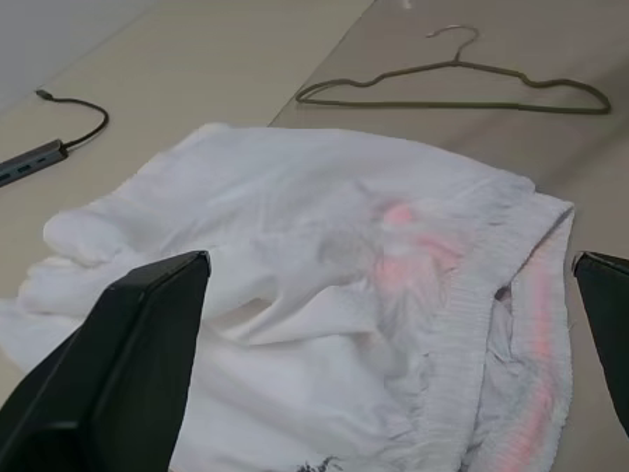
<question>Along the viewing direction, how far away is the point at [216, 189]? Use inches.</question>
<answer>16</answer>
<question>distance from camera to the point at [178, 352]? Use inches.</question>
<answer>3</answer>
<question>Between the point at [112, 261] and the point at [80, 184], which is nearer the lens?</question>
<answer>point at [112, 261]</answer>
